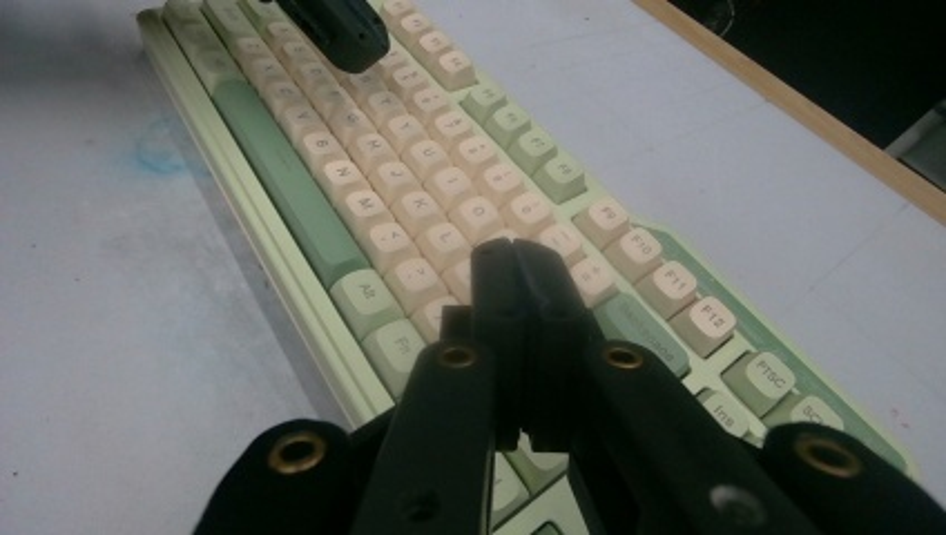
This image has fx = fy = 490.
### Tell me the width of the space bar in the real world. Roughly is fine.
16 mm

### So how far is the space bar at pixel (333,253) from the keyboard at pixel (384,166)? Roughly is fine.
48 mm

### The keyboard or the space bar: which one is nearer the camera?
the space bar

